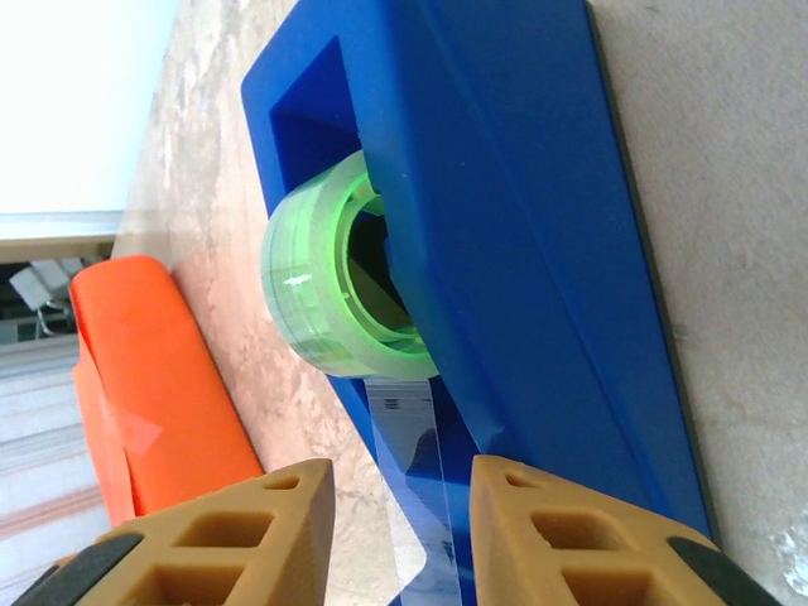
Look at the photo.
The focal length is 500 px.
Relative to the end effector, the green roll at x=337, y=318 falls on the left.
